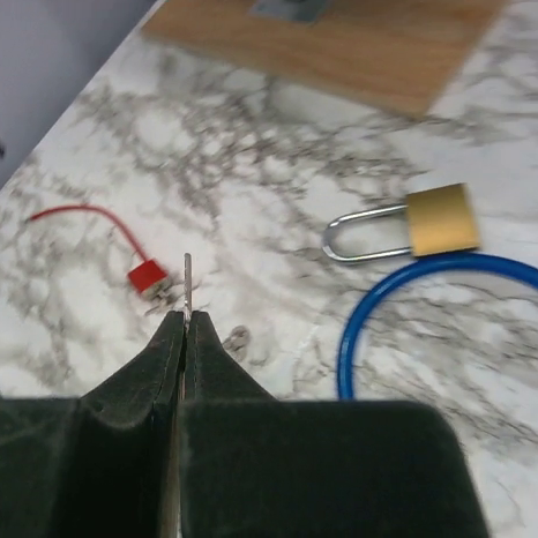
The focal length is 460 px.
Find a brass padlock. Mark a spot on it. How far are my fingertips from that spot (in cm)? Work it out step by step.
Where the fingertips would meet: at (189, 323), depth ≈ 14.9 cm
Brass padlock: at (440, 215), depth ≈ 34.7 cm
Ahead = object depth − fingertip depth = 34.7 − 14.9 = 19.8 cm
Right of the fingertips ≈ 18.5 cm
Down from the fingertips ≈ -5.7 cm
Straight-line distance = √(ahead² + right² + down²) = √(19.8² + 18.5² + (-5.7)²) = 27.7 cm
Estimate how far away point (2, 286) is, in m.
0.57
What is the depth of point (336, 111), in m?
0.45
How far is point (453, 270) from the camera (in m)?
0.34
